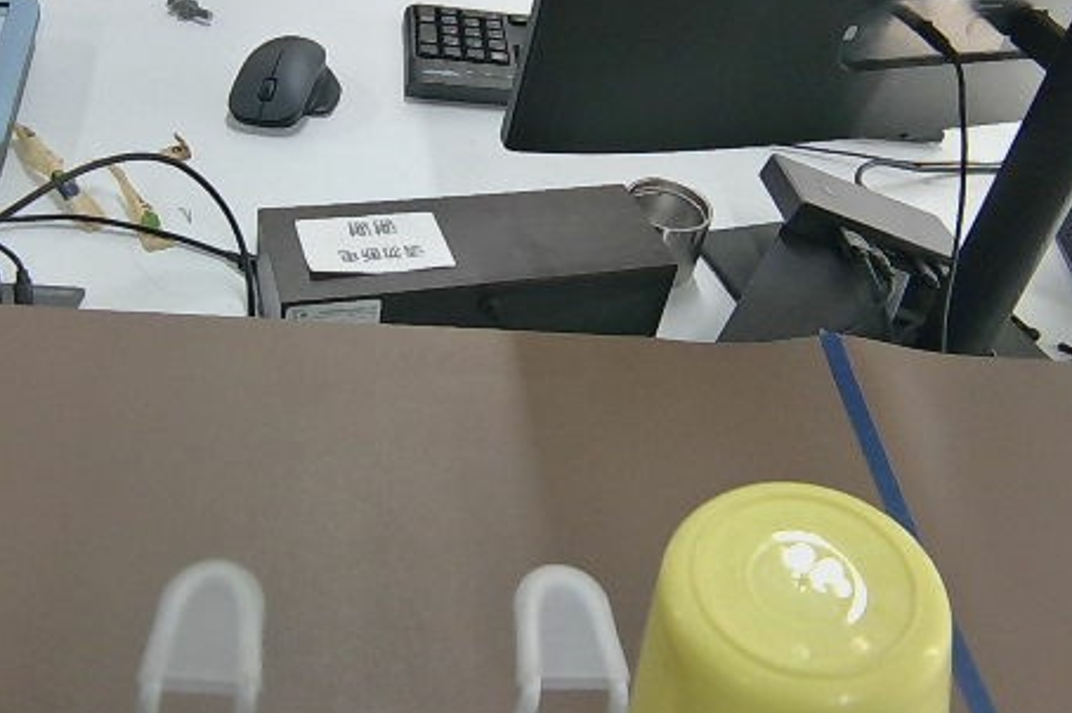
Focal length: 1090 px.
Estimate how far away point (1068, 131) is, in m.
0.55
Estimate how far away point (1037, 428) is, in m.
0.49
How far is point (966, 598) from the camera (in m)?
0.42
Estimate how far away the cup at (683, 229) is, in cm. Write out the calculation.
True size ≈ 6.0 cm
Edge pixels: (660, 178), (698, 261)
Size in pixels = √((698 − 660)² + (261 − 178)²) = 91 px
Distance from the camera = focal length × true size / size in pixels = 1090 × 6.0 / 91 = 71.9 cm
